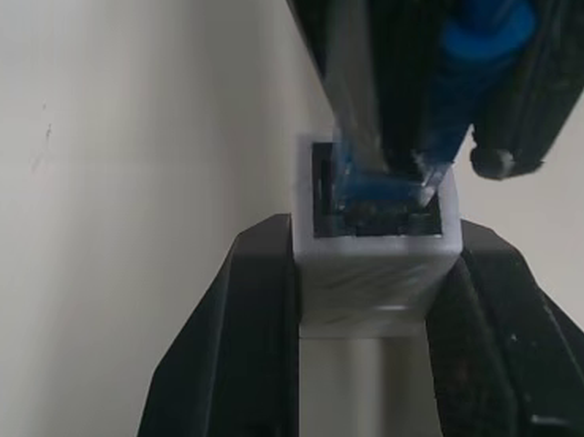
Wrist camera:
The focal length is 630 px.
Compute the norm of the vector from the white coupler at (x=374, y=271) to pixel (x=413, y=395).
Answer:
28 millimetres
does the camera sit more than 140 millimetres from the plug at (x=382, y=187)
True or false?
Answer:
false
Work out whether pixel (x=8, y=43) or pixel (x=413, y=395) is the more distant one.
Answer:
pixel (x=8, y=43)
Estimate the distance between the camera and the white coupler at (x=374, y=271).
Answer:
79 millimetres
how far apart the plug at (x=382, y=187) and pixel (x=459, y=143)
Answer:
12 millimetres
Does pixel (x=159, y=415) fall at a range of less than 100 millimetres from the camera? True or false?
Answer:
true
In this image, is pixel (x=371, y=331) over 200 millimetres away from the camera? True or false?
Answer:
false
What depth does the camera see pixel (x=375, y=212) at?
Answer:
75 millimetres
